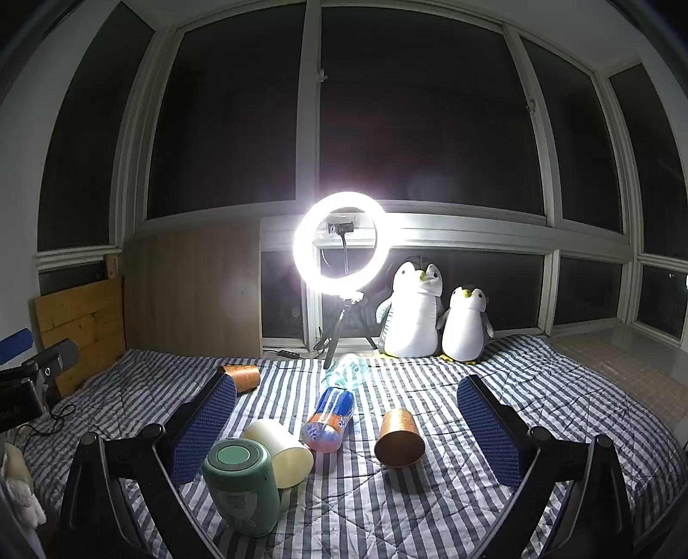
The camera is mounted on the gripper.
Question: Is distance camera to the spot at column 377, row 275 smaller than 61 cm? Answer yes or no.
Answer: No.

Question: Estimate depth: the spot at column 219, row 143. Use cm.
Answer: 72.4 cm.

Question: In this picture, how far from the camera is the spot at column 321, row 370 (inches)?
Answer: 26.8 in.

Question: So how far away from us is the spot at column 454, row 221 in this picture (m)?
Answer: 0.745 m.

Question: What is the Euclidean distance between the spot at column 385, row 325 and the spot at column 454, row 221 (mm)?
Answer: 387 mm.

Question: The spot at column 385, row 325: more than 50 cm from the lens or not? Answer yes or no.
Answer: Yes.

